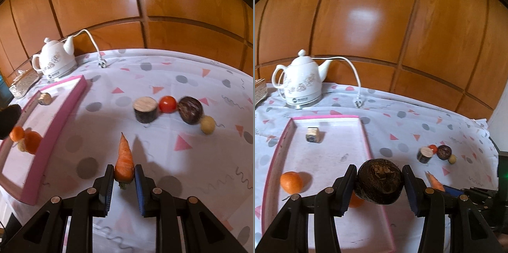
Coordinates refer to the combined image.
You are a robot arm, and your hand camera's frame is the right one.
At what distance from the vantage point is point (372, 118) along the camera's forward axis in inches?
13.74

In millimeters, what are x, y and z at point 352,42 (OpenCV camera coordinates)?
(-107, -326, 371)

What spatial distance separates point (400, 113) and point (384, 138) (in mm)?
140

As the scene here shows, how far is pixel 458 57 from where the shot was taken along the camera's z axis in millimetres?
400

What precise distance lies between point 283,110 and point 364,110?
280 millimetres

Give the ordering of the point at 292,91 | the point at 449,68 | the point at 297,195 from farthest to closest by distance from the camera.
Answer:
the point at 449,68 → the point at 292,91 → the point at 297,195

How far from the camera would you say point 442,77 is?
0.468 meters

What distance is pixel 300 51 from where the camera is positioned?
268mm

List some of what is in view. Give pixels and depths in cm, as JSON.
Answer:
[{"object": "dark brown hairy round fruit", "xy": [379, 181], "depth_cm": 9.4}, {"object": "white electric kettle", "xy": [302, 82], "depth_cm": 29.3}, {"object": "small patterned cube", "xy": [312, 135], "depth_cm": 21.7}, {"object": "orange", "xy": [291, 182], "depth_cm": 12.2}, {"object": "pink tray", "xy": [350, 142], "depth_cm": 26.0}]

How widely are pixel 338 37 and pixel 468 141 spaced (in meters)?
0.681

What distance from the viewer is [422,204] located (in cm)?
6.3

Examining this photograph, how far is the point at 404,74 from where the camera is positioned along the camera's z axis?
1.537 feet

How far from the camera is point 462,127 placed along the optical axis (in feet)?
1.519

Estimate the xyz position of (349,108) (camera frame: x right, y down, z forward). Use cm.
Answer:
(-9.6, -5.6, 34.9)

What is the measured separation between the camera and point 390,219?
5.74 inches

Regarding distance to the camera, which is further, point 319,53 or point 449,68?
point 449,68

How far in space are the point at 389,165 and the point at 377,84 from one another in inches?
17.15

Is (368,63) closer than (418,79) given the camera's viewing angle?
Yes
